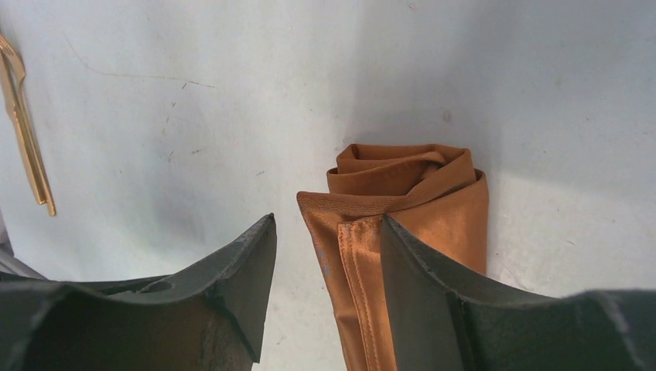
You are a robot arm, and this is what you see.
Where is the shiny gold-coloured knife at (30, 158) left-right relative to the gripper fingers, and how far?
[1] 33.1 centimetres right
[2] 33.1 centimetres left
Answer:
2
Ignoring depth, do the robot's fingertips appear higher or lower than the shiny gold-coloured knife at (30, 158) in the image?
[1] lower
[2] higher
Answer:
1
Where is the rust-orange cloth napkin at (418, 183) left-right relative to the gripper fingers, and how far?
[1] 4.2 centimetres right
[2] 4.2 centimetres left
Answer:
1
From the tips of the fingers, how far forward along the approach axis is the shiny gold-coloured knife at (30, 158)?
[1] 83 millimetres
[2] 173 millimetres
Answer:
2
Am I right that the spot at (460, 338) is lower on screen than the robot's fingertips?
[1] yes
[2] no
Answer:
1
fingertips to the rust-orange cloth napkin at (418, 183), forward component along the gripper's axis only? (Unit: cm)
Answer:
1.7 centimetres
